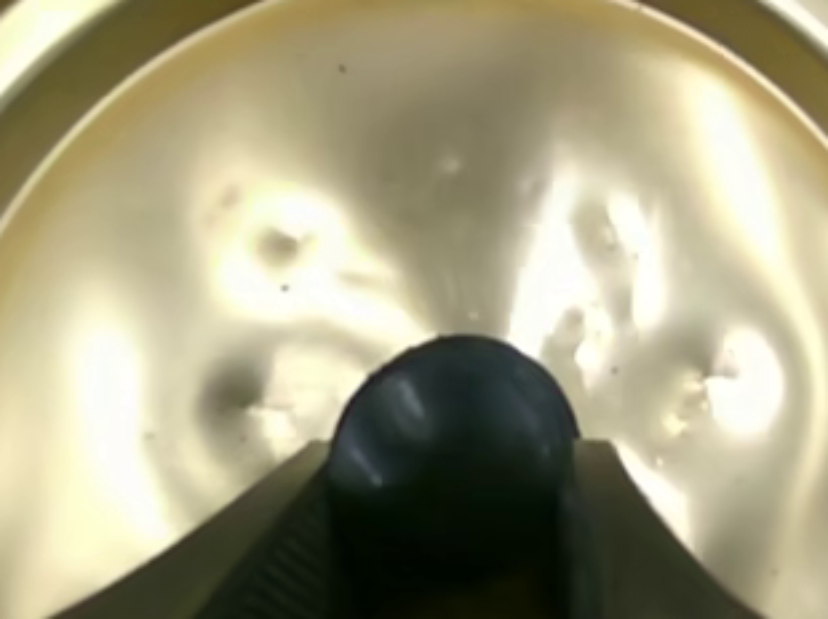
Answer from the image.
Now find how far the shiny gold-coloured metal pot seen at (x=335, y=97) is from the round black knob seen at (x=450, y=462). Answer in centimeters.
Around 5.9 cm.

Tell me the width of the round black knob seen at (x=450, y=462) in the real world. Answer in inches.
1.1 in wide.

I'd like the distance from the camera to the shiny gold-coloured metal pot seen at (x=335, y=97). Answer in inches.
Maybe 5.7 in.

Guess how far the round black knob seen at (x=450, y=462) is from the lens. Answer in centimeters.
Close to 11.0 cm.

